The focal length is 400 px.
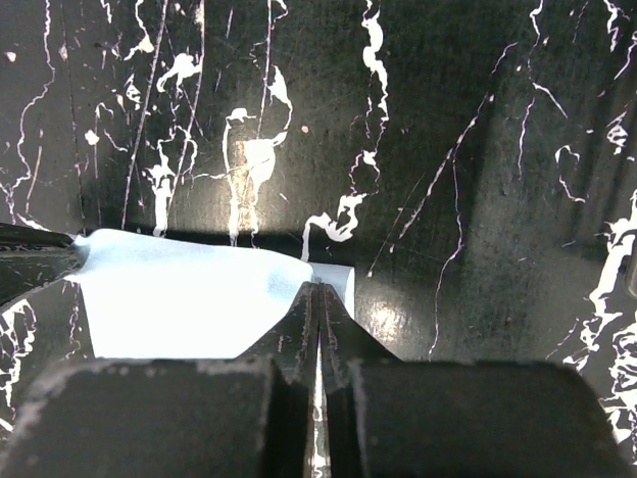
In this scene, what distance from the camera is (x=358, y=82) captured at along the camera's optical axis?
153 mm

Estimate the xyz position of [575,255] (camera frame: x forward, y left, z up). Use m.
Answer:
(0.155, -0.101, -0.007)

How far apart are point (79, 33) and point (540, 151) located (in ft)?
0.634

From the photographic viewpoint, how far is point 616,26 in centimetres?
13.3

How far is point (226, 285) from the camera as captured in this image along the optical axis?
17.2 centimetres

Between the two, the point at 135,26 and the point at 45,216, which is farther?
the point at 45,216

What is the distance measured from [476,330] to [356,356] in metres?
0.110

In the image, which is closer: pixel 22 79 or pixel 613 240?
pixel 613 240

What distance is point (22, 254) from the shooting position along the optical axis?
153 millimetres

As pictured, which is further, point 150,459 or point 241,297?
point 241,297

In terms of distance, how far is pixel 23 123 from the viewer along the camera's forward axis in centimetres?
18.6

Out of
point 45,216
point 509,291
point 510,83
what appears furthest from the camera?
point 45,216

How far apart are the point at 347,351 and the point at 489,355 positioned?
0.115 metres

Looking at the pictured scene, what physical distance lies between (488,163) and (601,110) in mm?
41

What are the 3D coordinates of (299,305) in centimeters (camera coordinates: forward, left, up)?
(11.7, 0.6, -2.0)

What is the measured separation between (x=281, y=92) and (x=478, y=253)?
103mm

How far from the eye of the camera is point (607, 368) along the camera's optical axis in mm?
164

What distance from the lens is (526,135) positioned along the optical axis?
14.7 centimetres

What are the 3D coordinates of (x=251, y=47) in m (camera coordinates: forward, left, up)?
(0.157, 0.026, 0.075)

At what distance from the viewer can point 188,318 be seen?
181 mm

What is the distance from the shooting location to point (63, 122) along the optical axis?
18.2 centimetres

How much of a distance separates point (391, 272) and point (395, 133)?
0.057 meters

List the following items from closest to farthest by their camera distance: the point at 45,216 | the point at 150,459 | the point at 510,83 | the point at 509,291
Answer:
1. the point at 150,459
2. the point at 510,83
3. the point at 509,291
4. the point at 45,216
